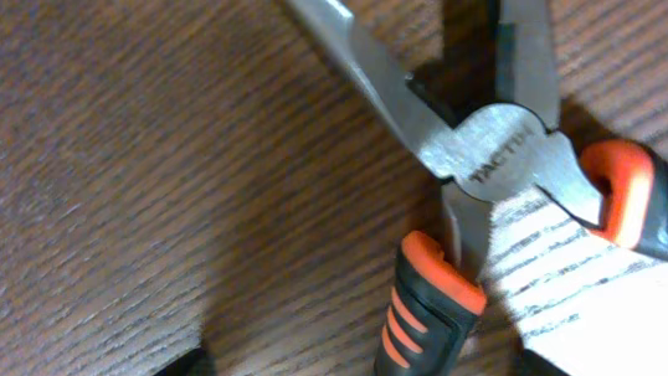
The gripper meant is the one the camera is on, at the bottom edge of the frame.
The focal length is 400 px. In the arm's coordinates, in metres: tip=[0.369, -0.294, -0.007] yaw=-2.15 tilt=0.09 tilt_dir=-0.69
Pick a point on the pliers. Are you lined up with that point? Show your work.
Pliers: at (645, 206)
Where the gripper would land: (360, 369)
Offset right in the image ≈ 0.046 m
Offset up in the image ≈ 0.045 m
Image right, in the arm's axes = (cos(yaw), sin(yaw)) = (cos(-2.15), sin(-2.15)) = (-0.547, -0.837)
Image up, in the arm's axes = (-sin(yaw), cos(yaw)) = (0.837, -0.547)
Move = offset right · image right + offset up · image up = 0.046 · (-0.547, -0.837) + 0.045 · (0.837, -0.547) = (0.013, -0.063) m
Goal = tip + move = (0.369, -0.294) + (0.013, -0.063) = (0.382, -0.357) m
Length of the move = √(0.013² + (-0.063)²) = 0.064 m
Lined up (within 0.02 m)? 0.064 ≥ 0.02, so no
